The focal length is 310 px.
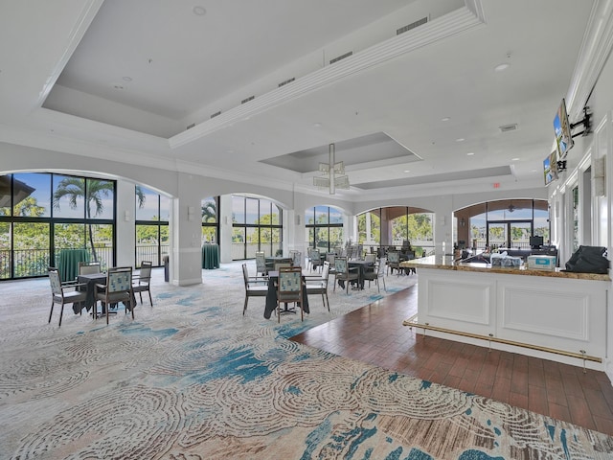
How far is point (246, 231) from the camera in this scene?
1603 cm

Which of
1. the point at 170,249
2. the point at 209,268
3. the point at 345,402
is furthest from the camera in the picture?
the point at 209,268

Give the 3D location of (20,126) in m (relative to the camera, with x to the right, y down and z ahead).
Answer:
(-5.23, -1.90, 5.65)

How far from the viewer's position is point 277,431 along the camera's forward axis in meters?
2.22

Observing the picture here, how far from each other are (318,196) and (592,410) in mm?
11654

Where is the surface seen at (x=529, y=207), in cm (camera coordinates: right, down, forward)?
(928, -94, 1286)

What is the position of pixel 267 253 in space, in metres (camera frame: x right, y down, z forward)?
(-2.13, 1.29, 16.94)

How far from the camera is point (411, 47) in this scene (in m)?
3.24

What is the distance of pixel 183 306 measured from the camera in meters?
6.03

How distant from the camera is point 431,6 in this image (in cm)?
339

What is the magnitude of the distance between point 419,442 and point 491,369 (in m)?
1.57

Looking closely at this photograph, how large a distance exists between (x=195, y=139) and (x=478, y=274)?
5.63 meters

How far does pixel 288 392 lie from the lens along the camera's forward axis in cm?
274

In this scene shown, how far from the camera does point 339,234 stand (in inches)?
659

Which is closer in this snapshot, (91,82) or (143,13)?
(143,13)

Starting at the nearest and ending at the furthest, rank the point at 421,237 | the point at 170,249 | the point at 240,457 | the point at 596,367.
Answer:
the point at 240,457 → the point at 596,367 → the point at 170,249 → the point at 421,237

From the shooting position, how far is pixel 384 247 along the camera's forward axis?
47.5 ft

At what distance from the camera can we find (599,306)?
306cm

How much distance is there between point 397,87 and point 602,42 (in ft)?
6.44

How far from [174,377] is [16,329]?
3.39 meters

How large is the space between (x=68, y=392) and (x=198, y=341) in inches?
56.9

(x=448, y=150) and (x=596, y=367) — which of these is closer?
(x=596, y=367)

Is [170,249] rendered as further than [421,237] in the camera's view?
No
